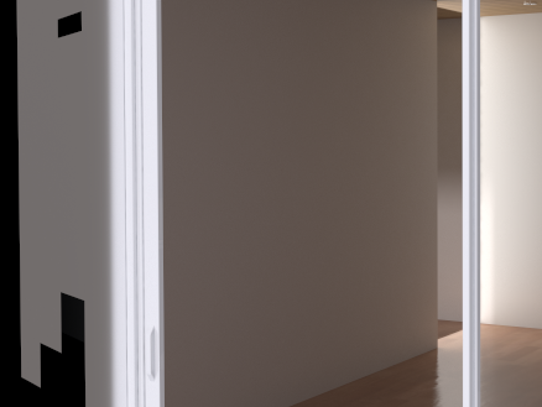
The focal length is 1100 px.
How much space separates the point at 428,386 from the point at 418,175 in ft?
5.64

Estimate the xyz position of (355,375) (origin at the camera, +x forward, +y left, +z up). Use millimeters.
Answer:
(7490, -578, -1167)

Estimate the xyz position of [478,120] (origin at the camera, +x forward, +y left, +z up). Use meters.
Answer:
(2.88, -0.55, 0.22)

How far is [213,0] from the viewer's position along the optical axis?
19.7 ft

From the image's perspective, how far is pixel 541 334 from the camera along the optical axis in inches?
359

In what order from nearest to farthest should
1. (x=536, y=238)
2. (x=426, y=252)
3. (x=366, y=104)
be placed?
(x=366, y=104)
(x=426, y=252)
(x=536, y=238)

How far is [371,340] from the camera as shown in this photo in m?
7.67

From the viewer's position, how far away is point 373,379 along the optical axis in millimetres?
7518

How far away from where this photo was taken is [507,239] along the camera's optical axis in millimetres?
9501

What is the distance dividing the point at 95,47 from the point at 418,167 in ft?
16.5

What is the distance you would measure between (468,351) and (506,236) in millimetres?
6787

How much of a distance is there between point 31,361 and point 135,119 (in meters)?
0.92

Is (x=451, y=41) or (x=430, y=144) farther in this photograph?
(x=451, y=41)

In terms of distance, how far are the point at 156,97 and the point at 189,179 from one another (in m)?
2.47

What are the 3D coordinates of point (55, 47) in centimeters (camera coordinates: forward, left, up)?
(361, 71, 51)

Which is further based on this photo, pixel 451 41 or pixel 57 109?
pixel 451 41

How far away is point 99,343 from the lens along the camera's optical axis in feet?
11.7

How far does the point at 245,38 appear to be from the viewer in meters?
6.28

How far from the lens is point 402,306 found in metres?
8.06

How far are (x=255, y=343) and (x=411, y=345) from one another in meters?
2.10

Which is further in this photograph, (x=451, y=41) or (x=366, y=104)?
(x=451, y=41)

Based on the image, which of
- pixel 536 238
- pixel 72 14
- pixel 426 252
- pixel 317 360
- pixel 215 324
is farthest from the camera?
pixel 536 238

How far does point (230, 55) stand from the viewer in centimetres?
616
